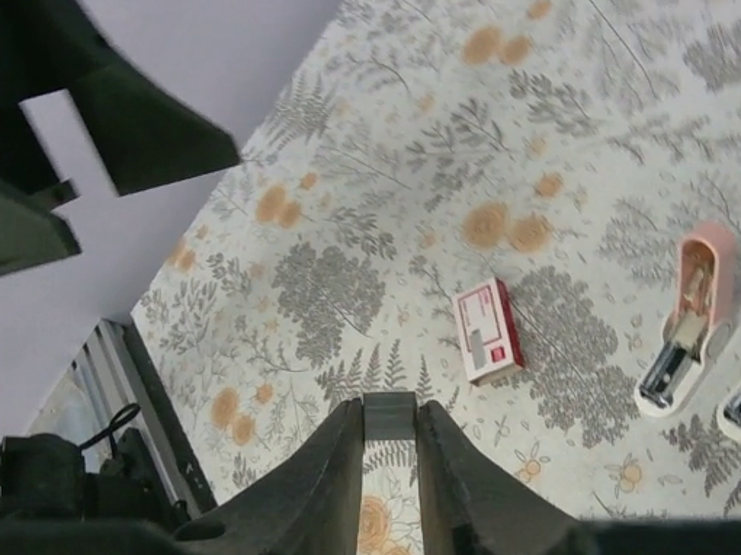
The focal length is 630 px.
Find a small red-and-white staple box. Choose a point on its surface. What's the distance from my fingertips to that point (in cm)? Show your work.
Where the fingertips would meet: pixel (389, 410), depth ≈ 14.9 cm
Small red-and-white staple box: pixel (491, 350), depth ≈ 41.8 cm
Ahead = object depth − fingertip depth = 41.8 − 14.9 = 26.9 cm
Right of the fingertips ≈ 6.7 cm
Down from the fingertips ≈ -0.6 cm
Straight-line distance = √(ahead² + right² + down²) = √(26.9² + 6.7² + (-0.6)²) = 27.7 cm
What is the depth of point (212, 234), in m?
0.72
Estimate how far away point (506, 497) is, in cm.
8.6
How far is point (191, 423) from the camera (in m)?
0.63
